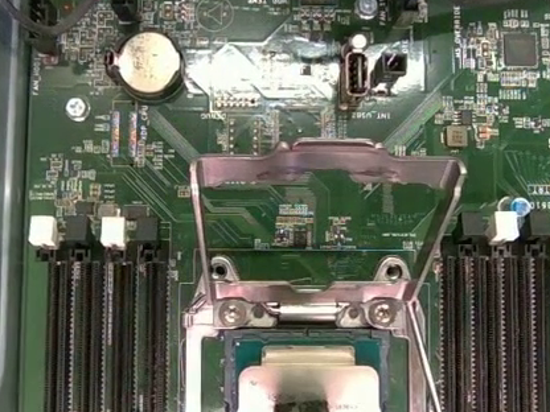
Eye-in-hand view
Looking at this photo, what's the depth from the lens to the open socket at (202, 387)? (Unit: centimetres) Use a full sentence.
From where the picture was taken, the open socket at (202, 387) is about 16.4 centimetres away.
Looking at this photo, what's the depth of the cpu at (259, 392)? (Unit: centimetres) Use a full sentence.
From where the picture was taken, the cpu at (259, 392) is about 15.8 centimetres away.
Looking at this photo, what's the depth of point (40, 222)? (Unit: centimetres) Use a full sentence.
From where the picture was taken, point (40, 222) is about 15.0 centimetres away.
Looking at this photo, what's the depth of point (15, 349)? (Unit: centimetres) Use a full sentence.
From where the picture was taken, point (15, 349) is about 16.2 centimetres away.
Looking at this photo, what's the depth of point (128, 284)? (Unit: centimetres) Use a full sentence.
From where the picture was taken, point (128, 284) is about 16.3 centimetres away.
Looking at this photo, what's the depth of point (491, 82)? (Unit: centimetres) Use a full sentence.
From where the picture was taken, point (491, 82) is about 17.6 centimetres away.
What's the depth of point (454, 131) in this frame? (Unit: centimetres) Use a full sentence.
The z-distance from the camera to point (454, 131) is 17.2 centimetres.
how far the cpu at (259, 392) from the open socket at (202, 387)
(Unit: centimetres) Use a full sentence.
Between the cpu at (259, 392) and the open socket at (202, 387), the distance is 1.9 centimetres.
